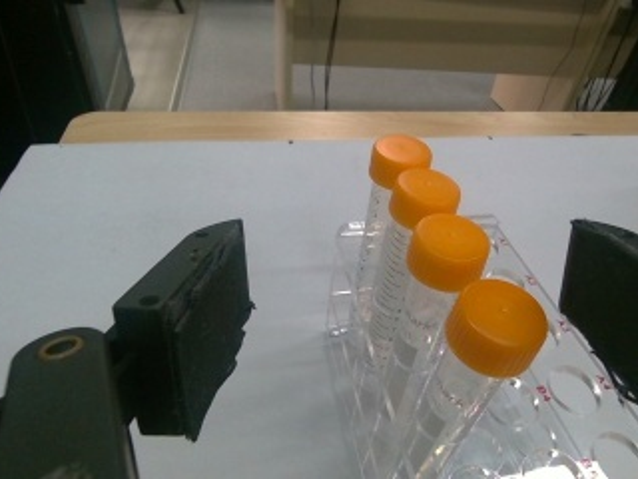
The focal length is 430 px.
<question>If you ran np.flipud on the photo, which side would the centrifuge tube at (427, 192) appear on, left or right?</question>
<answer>Right</answer>
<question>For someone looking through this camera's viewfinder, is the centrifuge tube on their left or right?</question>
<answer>Right</answer>
